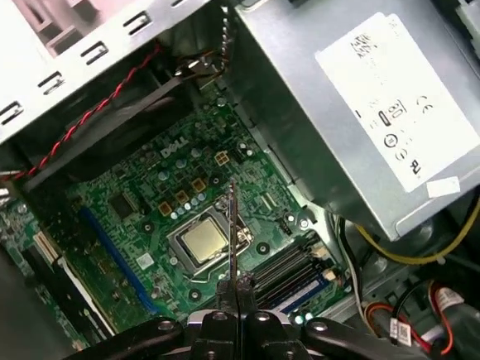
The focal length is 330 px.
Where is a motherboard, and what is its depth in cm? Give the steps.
Pixel: (135, 236)
Opposite edges: (59, 321), (287, 185)
Span in pixels = √((287 − 59)² + (321 − 185)²) = 265 px
Physical span ≈ 24.2 cm
Depth = focal length × physical span / span in pixels = 330 × 24.2 / 265 = 30.1 cm
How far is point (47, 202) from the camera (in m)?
0.247
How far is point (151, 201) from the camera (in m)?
0.296
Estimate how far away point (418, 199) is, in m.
0.154
